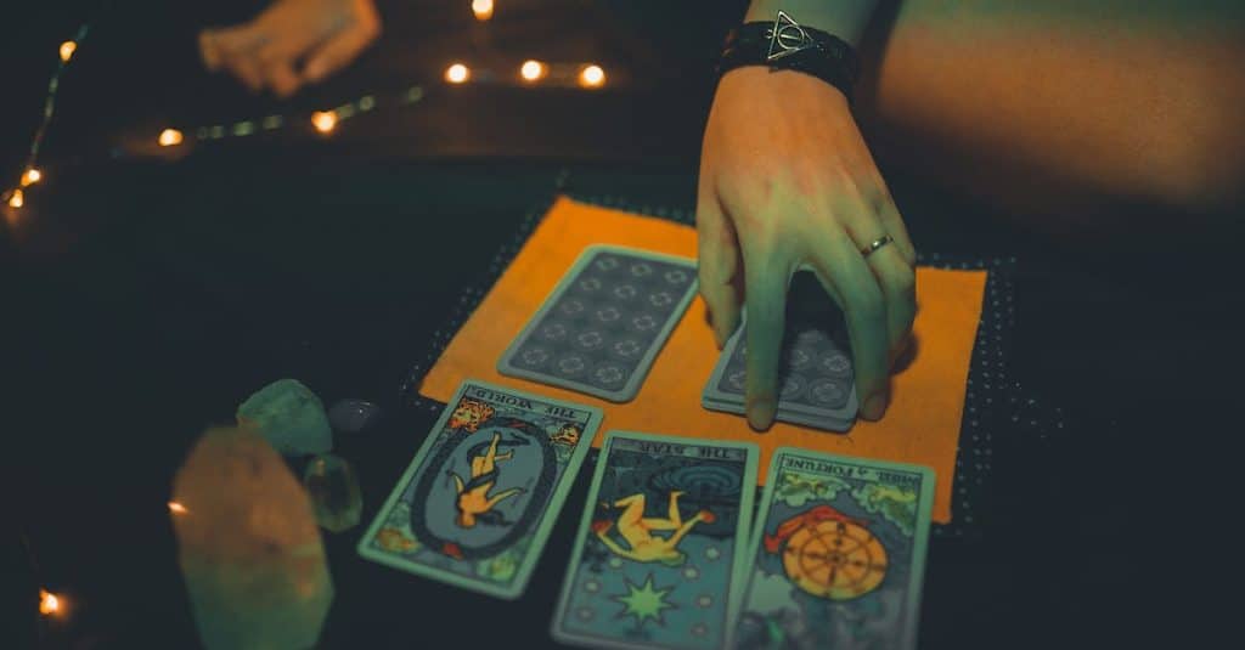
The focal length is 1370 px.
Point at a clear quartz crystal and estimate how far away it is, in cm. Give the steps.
Location: (333, 492)
Edges: (320, 455), (347, 530)
Apparent size = sqrt((347 - 320)^2 + (530 - 455)^2) = 80 px
True size ≈ 3.5 cm
Distance = focal length * true size / apparent size = 1370 * 3.5 / 80 = 59.9 cm
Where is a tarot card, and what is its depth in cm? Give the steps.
Location: (483, 490)
Edges: (409, 569), (565, 402)
Apparent size = sqrt((565 - 409)^2 + (569 - 402)^2) = 229 px
True size ≈ 10.5 cm
Distance = focal length * true size / apparent size = 1370 * 10.5 / 229 = 62.8 cm
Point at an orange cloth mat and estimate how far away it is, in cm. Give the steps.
Location: (698, 352)
Edges: (479, 307), (963, 397)
Apparent size = sqrt((963 - 479)^2 + (397 - 307)^2) = 492 px
True size ≈ 25.0 cm
Distance = focal length * true size / apparent size = 1370 * 25.0 / 492 = 69.6 cm
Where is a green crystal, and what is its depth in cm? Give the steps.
Location: (288, 417)
Edges: (248, 397), (331, 441)
Apparent size = sqrt((331 - 248)^2 + (441 - 397)^2) = 94 px
True size ≈ 4.4 cm
Distance = focal length * true size / apparent size = 1370 * 4.4 / 94 = 64.1 cm
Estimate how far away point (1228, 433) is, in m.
0.645
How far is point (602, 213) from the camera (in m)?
0.807
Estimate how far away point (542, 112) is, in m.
0.884
